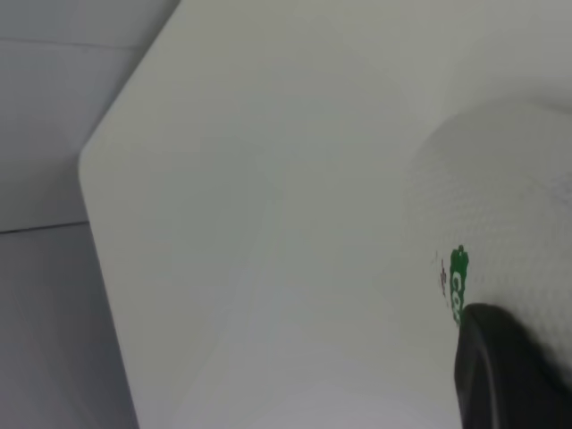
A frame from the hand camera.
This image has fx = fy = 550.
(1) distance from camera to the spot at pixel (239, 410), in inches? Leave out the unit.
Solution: 16.9
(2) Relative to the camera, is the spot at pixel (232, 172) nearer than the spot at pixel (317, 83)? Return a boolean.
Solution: false
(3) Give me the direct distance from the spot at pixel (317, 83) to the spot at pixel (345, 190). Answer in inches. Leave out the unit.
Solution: 2.6
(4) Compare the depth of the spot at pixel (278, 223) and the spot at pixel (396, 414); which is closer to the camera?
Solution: spot at pixel (396, 414)
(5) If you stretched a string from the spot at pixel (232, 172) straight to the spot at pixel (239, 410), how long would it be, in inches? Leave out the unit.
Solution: 7.3
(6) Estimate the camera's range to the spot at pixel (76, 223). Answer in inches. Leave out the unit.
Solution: 30.7
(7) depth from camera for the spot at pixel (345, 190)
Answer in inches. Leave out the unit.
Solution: 12.4
